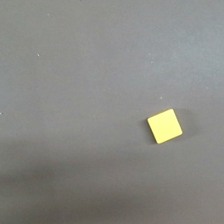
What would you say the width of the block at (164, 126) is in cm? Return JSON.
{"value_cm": 5.6}
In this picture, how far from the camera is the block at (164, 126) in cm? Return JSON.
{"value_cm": 60.9}
